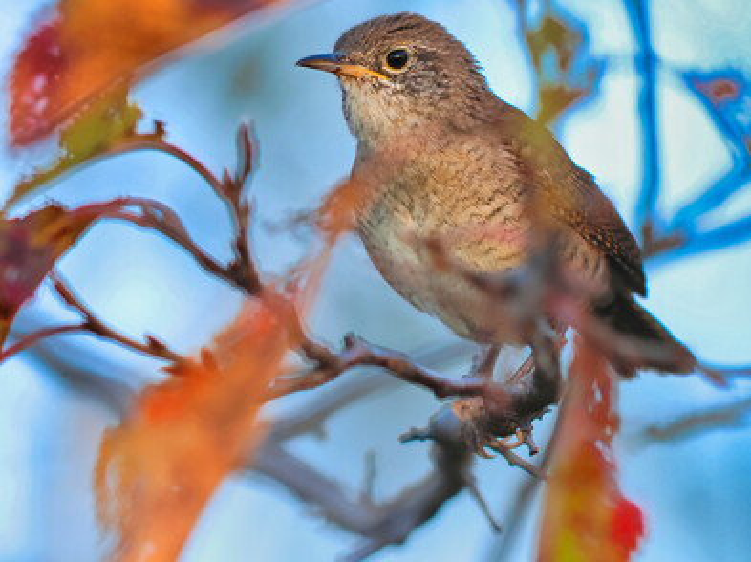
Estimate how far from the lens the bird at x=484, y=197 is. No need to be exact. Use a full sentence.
From the lens, the bird at x=484, y=197 is about 37 cm away.
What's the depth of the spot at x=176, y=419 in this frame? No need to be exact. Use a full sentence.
Looking through the camera, the spot at x=176, y=419 is about 23 cm away.
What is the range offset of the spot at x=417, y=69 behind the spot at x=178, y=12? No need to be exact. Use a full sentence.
The offset in depth of the spot at x=417, y=69 relative to the spot at x=178, y=12 is 19 cm.
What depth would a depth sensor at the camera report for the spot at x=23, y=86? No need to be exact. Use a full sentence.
In camera coordinates, the spot at x=23, y=86 has a depth of 23 cm.
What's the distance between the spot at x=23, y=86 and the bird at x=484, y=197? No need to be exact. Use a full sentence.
The 3D distance between the spot at x=23, y=86 and the bird at x=484, y=197 comes to 15 cm.
